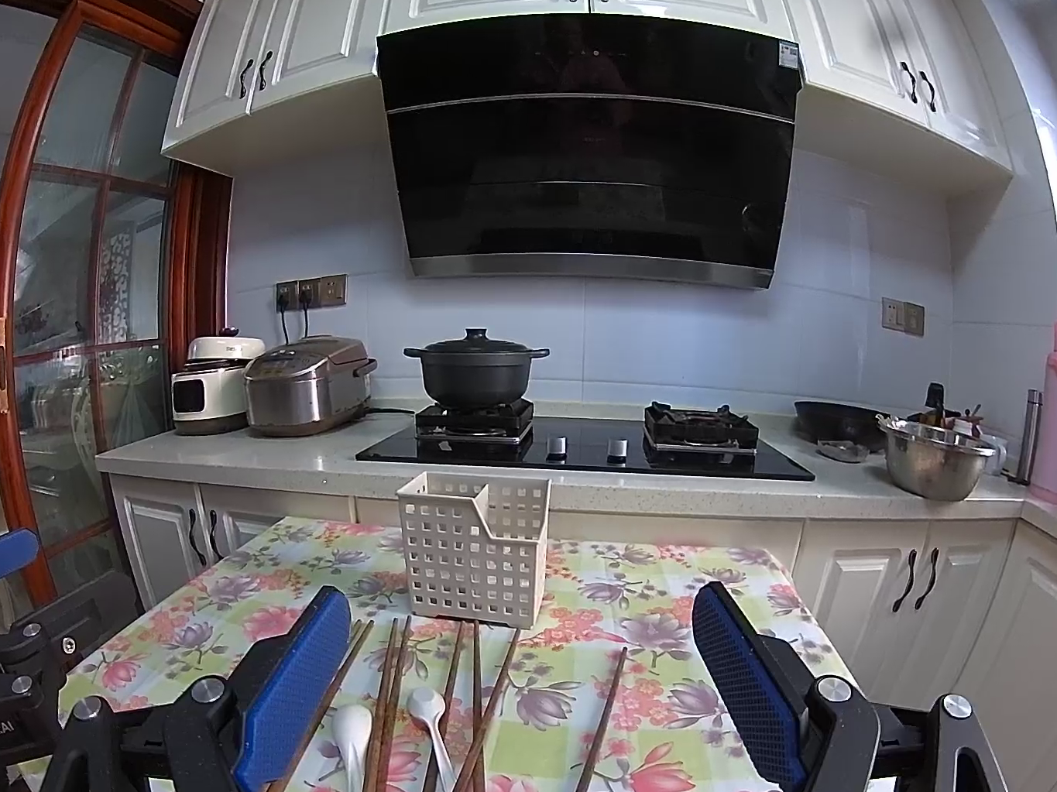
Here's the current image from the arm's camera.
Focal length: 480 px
If my eyes are on the chopstick @ 598,738 and I'm where the camera is, should I glance right or left to spot the white spoon @ 427,706?
(A) left
(B) right
(A) left
Compared with the chopstick @ 598,738, which side edge of the frame is the white spoon @ 427,706 closer to, right or left?
(A) left
(B) right
(A) left
If the gripper is at the image centre, which way, left or right, must it move in the image to get away from the steel bowl @ 930,461?
(A) left
(B) right
(A) left
